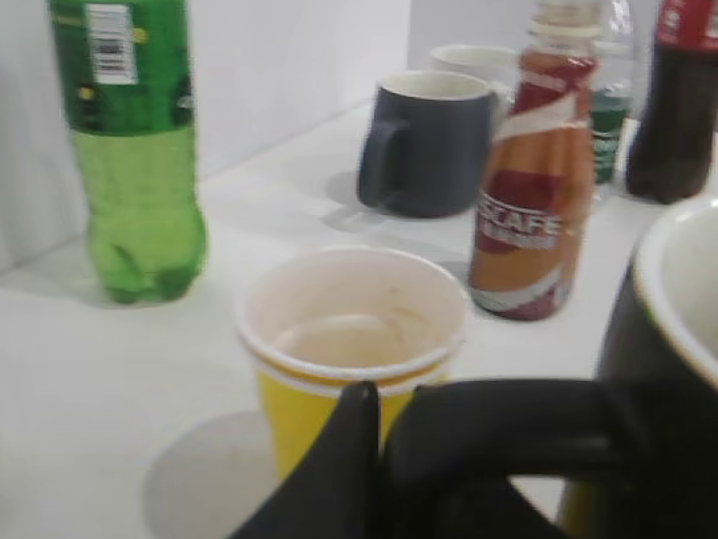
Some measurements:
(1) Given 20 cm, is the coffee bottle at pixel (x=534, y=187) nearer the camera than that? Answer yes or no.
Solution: No.
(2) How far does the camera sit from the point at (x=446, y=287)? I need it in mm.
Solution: About 220 mm.
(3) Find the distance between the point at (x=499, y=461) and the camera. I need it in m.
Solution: About 0.080 m.
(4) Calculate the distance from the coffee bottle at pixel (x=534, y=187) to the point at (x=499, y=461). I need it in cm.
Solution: About 24.3 cm.
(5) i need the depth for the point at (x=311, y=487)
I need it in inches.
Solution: About 3.1 in.
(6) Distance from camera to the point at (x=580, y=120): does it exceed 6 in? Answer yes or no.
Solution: Yes.
